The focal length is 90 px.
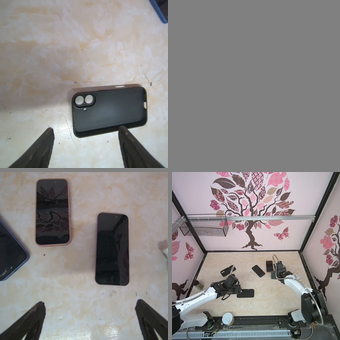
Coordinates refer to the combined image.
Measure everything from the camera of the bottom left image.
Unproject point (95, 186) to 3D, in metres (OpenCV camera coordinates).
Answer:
(0.028, -0.163, 0.228)

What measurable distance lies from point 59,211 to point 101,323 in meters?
0.231

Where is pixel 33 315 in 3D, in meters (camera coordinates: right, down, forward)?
(-0.041, 0.045, 0.081)

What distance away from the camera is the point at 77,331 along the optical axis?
183 mm

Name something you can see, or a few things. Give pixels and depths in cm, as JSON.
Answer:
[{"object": "dark phone", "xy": [112, 249], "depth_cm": 19.6}, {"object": "pink-cased phone", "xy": [52, 212], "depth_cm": 20.8}]

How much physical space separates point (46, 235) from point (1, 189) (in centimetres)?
15.6

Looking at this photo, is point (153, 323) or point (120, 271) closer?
point (153, 323)

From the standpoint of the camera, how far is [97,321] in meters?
0.185

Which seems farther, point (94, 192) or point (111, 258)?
point (94, 192)

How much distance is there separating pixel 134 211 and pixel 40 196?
0.729 feet

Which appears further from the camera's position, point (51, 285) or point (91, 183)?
point (91, 183)

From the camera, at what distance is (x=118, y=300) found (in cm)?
19.0

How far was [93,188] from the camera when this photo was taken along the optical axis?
8.94 inches

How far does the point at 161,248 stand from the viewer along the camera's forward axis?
8.04 inches

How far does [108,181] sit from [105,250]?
17.2cm

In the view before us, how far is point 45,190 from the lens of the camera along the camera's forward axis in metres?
0.214

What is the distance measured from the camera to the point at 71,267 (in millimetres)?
200

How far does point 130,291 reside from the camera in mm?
192
